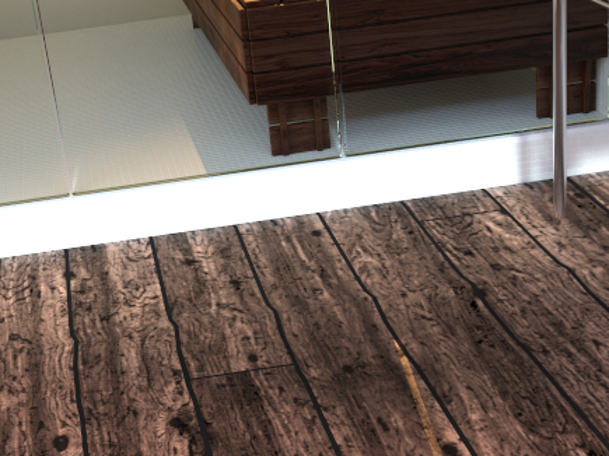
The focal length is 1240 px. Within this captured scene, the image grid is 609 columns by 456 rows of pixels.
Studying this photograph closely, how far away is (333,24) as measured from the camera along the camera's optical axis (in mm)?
3006

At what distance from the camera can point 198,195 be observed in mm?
3052

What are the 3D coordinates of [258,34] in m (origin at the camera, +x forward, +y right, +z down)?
(2.94, -0.11, -0.46)

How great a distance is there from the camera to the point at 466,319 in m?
2.56

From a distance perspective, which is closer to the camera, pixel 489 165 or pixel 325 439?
pixel 325 439

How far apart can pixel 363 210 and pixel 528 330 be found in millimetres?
736

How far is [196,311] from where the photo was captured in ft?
8.77

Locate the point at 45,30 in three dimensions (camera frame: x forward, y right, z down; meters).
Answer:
(2.82, -0.60, -0.46)

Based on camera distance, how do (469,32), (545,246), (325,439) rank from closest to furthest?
(325,439)
(545,246)
(469,32)

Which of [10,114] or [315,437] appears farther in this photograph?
[10,114]

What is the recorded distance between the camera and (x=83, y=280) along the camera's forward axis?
9.38 feet

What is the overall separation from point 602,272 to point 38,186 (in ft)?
4.30

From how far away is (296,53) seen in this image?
2.98 metres

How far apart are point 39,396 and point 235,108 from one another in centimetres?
94

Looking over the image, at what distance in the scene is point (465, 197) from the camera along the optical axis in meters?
3.16

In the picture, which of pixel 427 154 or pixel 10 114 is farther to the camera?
pixel 427 154

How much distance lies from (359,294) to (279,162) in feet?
1.72

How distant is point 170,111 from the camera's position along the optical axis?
117 inches

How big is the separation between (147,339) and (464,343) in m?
0.64

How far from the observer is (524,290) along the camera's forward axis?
267 centimetres

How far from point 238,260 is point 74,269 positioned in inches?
15.5

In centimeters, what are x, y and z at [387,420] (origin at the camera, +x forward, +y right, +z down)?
(223, 14, 34)

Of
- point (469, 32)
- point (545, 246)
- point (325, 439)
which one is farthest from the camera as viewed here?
point (469, 32)
